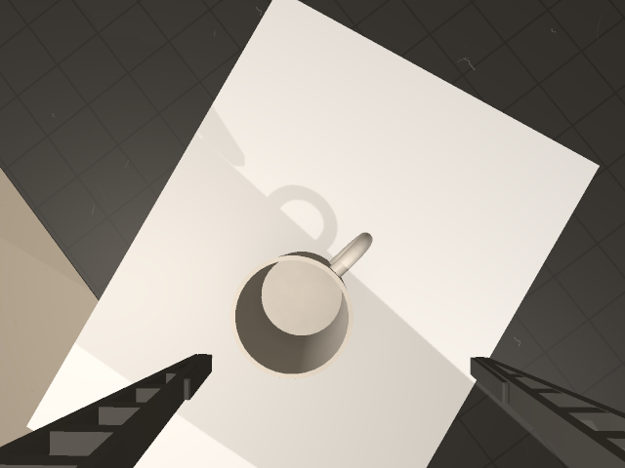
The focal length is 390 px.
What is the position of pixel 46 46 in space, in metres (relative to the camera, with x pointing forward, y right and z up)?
(0.357, -0.244, 0.172)

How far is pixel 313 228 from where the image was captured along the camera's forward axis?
0.345 meters

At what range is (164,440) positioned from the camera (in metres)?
0.345

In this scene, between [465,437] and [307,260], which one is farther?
[465,437]

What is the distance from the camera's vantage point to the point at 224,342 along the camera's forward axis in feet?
1.133

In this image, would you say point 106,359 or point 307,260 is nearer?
point 307,260

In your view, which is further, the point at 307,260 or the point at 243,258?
the point at 243,258

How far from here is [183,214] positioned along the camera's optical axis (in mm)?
349

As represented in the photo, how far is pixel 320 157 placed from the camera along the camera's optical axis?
0.346 metres

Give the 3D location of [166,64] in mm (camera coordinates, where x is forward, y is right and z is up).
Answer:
(353, -132, 153)

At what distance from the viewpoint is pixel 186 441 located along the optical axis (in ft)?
1.131

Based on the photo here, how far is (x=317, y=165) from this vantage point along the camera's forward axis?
34.6 centimetres

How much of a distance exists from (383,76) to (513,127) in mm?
122

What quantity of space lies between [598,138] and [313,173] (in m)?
0.249

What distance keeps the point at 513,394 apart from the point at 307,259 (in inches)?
5.52

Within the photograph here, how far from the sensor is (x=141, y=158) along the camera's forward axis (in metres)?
0.352

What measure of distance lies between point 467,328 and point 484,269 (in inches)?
2.09
